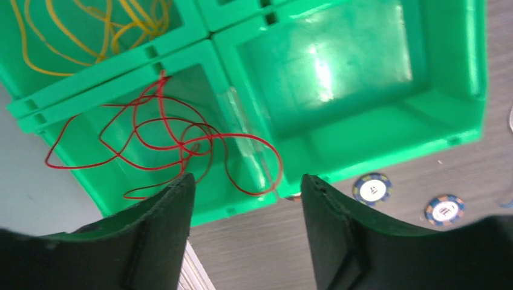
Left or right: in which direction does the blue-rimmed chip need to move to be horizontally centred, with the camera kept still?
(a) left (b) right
a
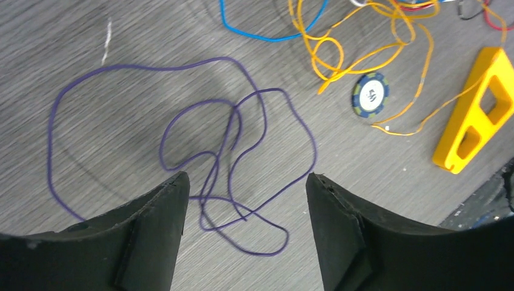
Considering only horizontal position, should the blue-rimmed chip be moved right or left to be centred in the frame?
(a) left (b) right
a
